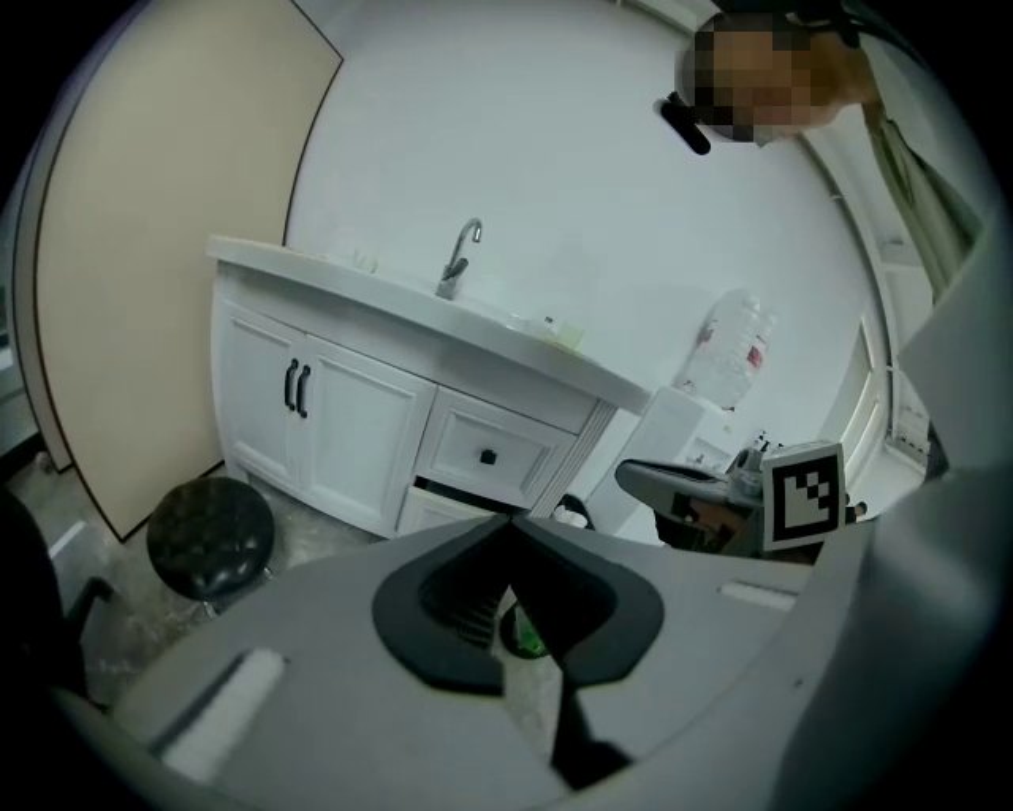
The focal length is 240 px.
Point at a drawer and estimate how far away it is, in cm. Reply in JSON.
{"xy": [480, 449], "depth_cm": 46.9}
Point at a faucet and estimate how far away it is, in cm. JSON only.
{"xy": [451, 274], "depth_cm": 64.5}
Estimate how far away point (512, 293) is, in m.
0.778
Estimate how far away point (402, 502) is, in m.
0.522
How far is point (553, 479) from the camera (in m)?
0.505
